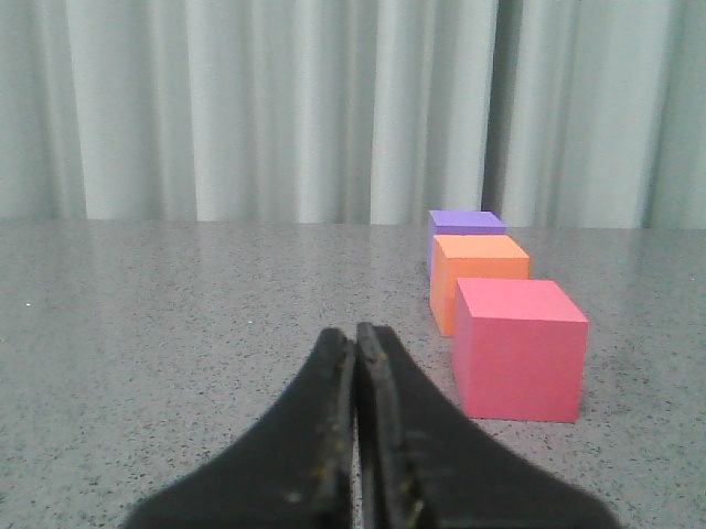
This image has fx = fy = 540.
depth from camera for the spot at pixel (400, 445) 73 mm
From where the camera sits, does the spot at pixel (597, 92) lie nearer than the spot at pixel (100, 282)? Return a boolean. false
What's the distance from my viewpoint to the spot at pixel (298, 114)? 679 mm
